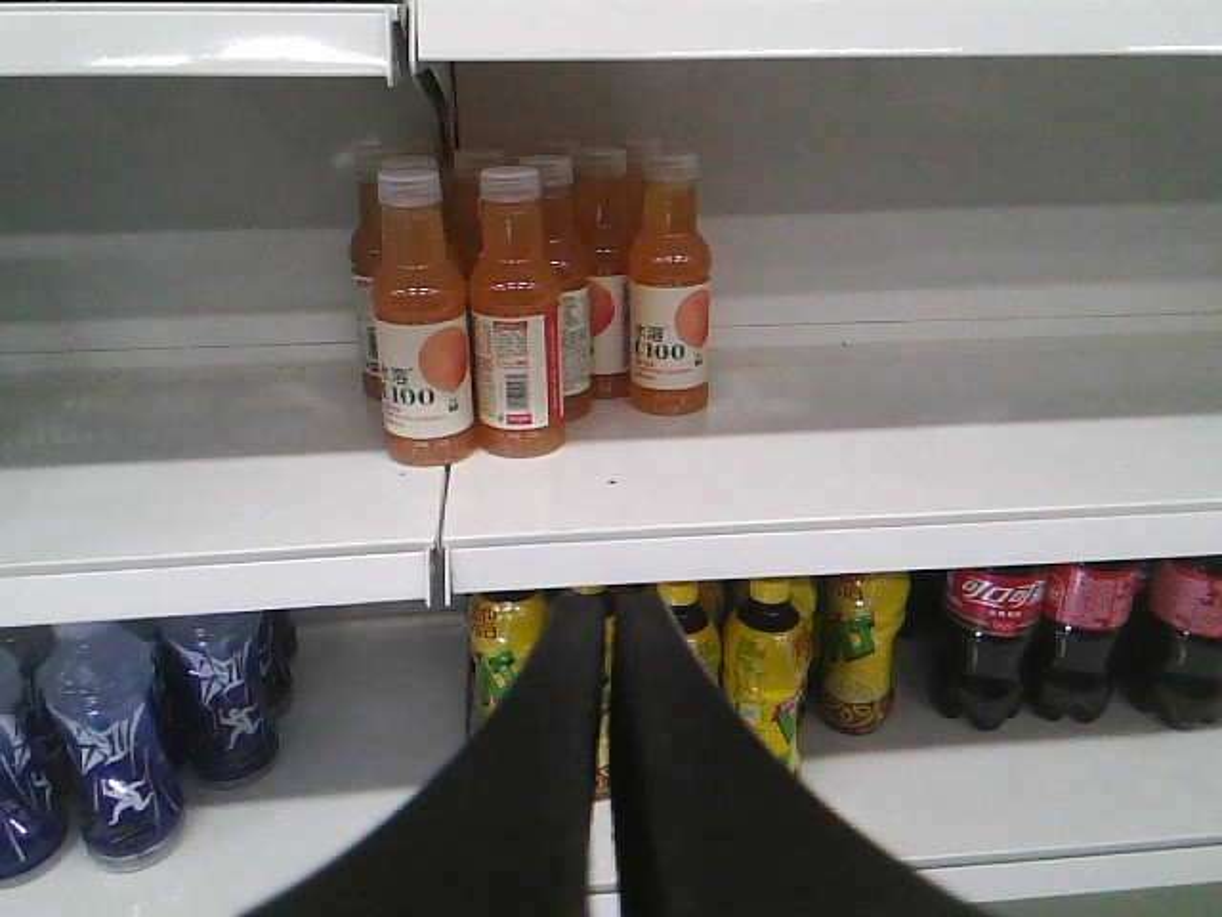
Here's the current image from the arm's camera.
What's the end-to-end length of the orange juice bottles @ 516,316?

around 19.9cm

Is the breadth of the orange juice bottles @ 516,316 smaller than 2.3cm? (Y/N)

N

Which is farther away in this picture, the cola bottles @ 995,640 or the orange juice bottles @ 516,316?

the cola bottles

